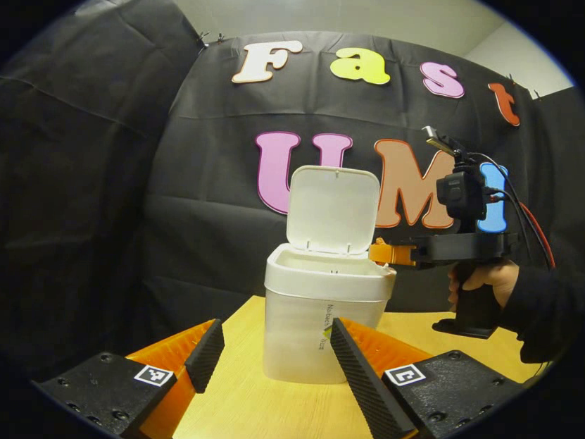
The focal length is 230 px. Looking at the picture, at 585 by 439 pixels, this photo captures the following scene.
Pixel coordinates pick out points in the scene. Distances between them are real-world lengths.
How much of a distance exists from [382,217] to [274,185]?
0.358 m

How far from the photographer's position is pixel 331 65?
632 millimetres

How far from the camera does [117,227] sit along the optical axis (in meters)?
0.549

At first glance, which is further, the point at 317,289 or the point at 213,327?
the point at 317,289

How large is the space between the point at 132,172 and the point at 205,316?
2.201ft

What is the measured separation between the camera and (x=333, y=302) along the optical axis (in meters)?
0.299

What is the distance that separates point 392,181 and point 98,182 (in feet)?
2.807

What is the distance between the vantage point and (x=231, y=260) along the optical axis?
73.3cm

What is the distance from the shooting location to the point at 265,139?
686mm

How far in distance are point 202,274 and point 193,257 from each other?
79 mm

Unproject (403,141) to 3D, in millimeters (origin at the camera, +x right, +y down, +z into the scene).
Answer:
(330, -256, 563)

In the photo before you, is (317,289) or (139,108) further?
(139,108)

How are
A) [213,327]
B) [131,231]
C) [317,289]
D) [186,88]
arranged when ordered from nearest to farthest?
1. [213,327]
2. [317,289]
3. [131,231]
4. [186,88]

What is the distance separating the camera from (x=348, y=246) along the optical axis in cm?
48.0

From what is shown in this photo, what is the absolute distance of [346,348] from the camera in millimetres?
108

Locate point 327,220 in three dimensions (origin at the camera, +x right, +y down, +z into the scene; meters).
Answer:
(0.075, 0.002, 0.471)

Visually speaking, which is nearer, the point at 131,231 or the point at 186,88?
the point at 131,231

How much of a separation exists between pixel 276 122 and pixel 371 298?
64.7 cm

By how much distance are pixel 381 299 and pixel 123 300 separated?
82.1cm

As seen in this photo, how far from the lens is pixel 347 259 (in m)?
0.474

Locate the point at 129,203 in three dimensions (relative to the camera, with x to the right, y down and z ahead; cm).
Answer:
(-54.2, -6.0, 59.3)

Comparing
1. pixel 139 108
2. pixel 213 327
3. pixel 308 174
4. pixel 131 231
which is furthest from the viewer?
pixel 131 231

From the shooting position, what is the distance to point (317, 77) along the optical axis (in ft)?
2.112
